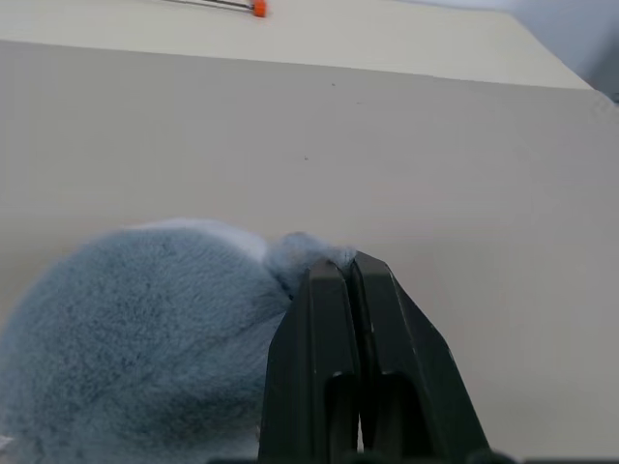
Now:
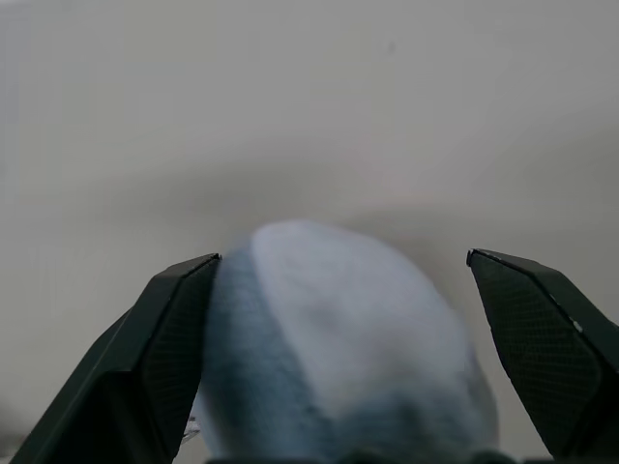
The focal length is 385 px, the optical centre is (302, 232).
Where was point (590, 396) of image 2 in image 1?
on the gripper
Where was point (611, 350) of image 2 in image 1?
on the gripper
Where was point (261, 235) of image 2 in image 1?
moved
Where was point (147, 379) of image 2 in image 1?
on the gripper
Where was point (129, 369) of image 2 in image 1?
on the gripper
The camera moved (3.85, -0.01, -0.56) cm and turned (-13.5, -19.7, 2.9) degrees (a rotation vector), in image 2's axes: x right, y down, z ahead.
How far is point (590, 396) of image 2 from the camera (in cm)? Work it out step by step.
In image 1: it moves with the camera, so can't triangulate
Depth ≈ 6.2 cm
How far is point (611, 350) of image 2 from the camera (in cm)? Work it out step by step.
In image 1: it moves with the camera, so can't triangulate
Depth ≈ 6.0 cm
